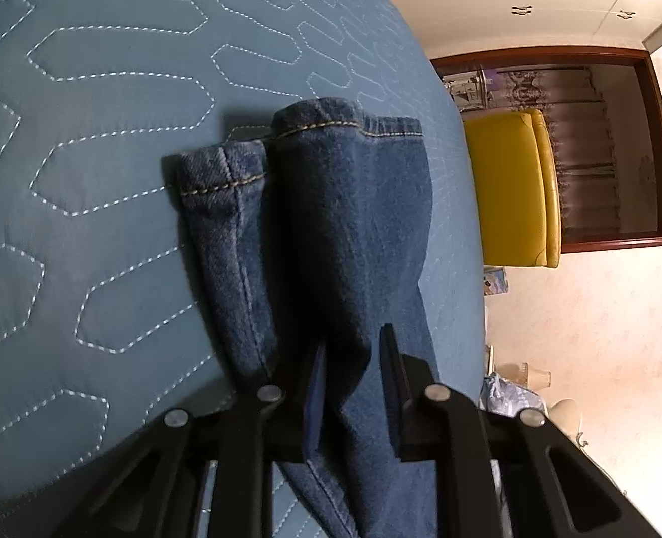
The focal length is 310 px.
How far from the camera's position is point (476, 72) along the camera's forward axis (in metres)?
1.97

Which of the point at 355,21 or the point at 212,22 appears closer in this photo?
the point at 212,22

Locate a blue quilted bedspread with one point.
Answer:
(81,229)

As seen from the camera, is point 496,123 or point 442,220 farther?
point 496,123

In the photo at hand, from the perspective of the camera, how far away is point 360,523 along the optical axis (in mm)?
131

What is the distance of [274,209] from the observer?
0.10 metres

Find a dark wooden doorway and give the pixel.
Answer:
[658, 151]

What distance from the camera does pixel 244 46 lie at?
0.346ft

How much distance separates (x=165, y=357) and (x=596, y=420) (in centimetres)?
334.5

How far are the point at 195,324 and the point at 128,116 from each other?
0.07 m

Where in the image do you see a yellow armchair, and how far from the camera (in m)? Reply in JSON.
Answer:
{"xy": [513, 189], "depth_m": 1.314}

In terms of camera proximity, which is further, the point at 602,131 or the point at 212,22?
the point at 602,131

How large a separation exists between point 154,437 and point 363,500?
119mm

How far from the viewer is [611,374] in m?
1.79

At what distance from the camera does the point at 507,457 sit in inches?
2.27

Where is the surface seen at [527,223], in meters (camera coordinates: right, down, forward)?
(0.983, -0.222, 1.321)

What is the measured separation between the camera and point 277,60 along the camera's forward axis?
0.12 m

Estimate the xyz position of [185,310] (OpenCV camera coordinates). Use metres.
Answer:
(-0.045, 0.013, 0.087)

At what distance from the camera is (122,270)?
6.9cm

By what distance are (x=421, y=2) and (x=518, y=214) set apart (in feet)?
4.20
